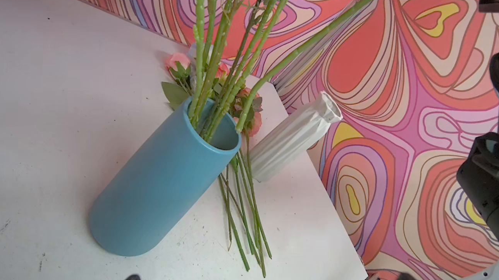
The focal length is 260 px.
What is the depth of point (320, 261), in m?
0.617
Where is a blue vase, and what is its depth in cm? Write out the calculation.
Location: (177, 164)
Opposite edges: (134, 153), (193, 205)
Size in the image = √((193 − 134)² + (205 − 153)²) = 79 px
Real size ≈ 8.0 cm
Distance from the camera = focal length × real size ÷ size in the image = 260 × 8.0 ÷ 79 = 26.3 cm
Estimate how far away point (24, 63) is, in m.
0.385
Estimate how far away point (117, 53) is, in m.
0.530
